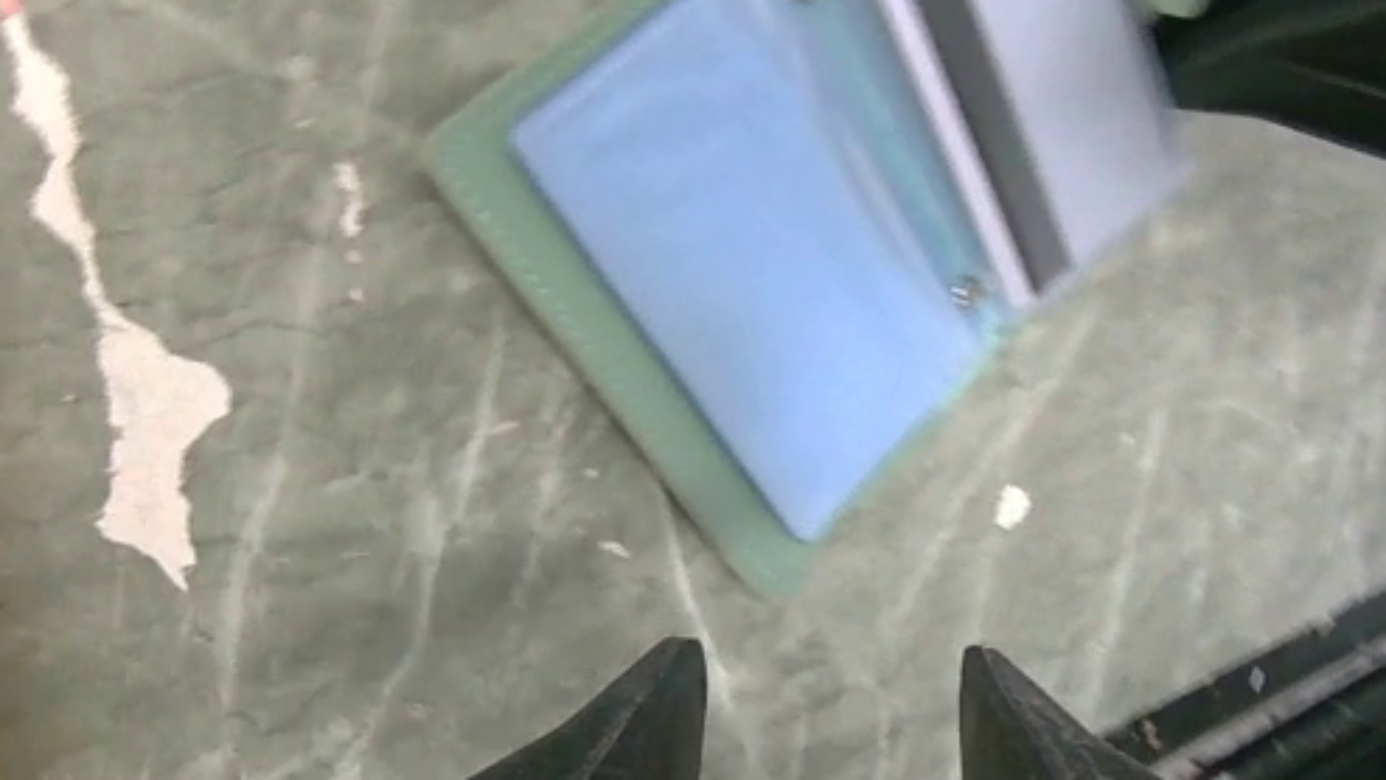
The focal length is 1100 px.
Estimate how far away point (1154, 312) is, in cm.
28.3
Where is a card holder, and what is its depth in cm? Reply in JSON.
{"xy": [742, 164], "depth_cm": 20.5}
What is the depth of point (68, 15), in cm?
14.3
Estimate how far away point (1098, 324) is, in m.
0.271
